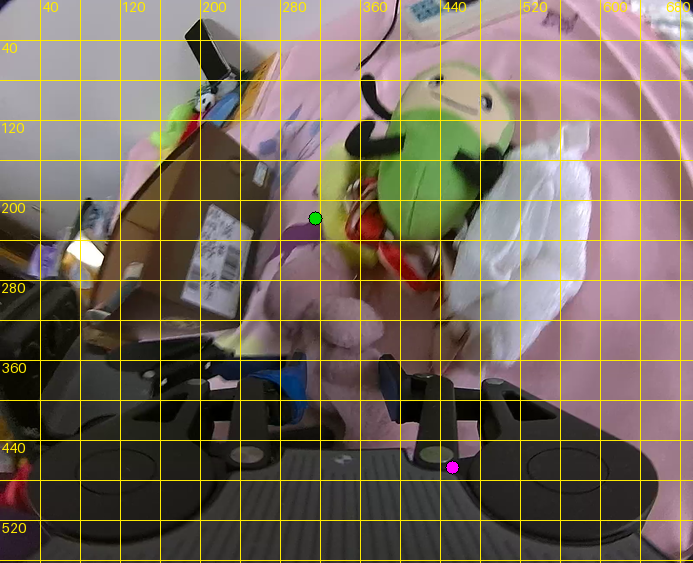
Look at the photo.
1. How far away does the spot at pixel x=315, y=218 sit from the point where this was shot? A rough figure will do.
29 centimetres
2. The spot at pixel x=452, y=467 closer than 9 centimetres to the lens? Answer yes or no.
yes
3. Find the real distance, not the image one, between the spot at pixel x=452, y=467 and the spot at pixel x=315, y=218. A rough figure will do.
26 centimetres
